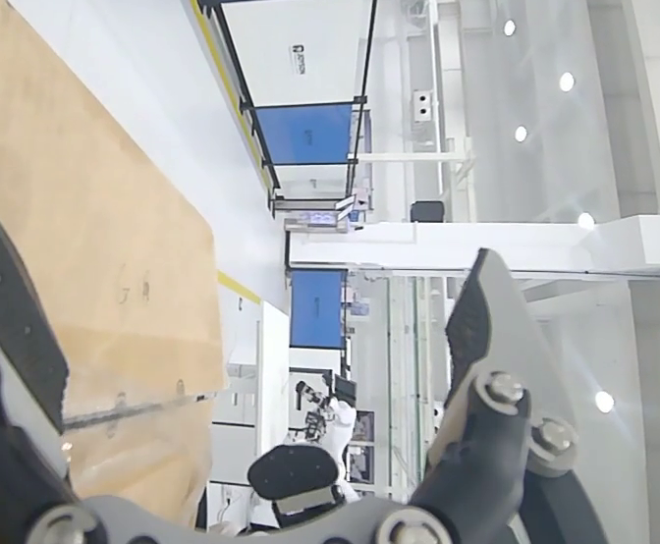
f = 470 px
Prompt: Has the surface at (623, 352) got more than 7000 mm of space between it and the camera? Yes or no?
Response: Yes.

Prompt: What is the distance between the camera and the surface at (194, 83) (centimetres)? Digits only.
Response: 284.4

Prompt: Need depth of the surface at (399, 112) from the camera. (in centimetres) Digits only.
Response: 909.9

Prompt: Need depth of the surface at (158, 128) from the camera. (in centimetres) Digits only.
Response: 230.9

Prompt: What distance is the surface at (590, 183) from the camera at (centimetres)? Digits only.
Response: 898.8

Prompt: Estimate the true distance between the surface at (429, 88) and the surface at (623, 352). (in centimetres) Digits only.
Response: 569.4

